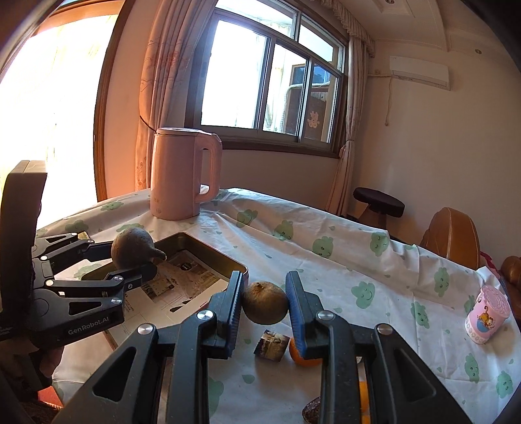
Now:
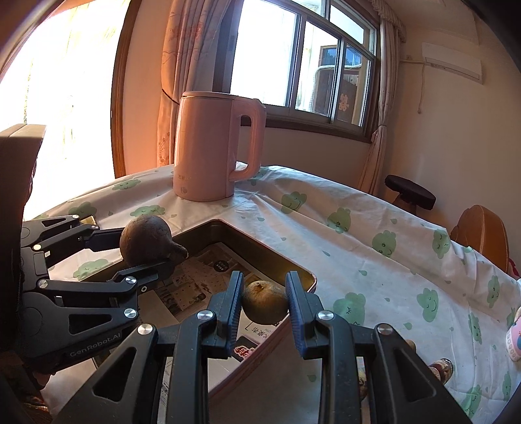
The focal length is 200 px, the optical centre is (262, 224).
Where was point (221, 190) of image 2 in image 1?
[188, 210]
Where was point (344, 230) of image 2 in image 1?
[287, 238]
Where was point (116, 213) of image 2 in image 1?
[104, 230]
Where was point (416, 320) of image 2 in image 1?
[347, 306]
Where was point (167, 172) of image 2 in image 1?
[145, 196]
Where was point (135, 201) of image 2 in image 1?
[120, 220]
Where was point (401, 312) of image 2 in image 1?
[332, 300]
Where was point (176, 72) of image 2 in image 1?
[153, 100]
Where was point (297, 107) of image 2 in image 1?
[266, 127]
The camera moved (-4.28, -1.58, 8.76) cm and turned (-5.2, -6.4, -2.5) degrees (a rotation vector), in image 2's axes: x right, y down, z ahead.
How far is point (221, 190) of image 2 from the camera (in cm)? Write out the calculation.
Match in image 1: (188, 210)
Lens distortion: small
Without the rotation = (188, 210) rotated by (5.2, 6.4, 2.5) degrees = (213, 190)
Parallax in x = 213 - 221 = -8 px, too small to triangulate
Depth ~ 39.6 cm
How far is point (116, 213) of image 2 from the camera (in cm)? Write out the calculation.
Match in image 1: (104, 230)
Lens distortion: too large to triangulate
Depth ~ 31.1 cm
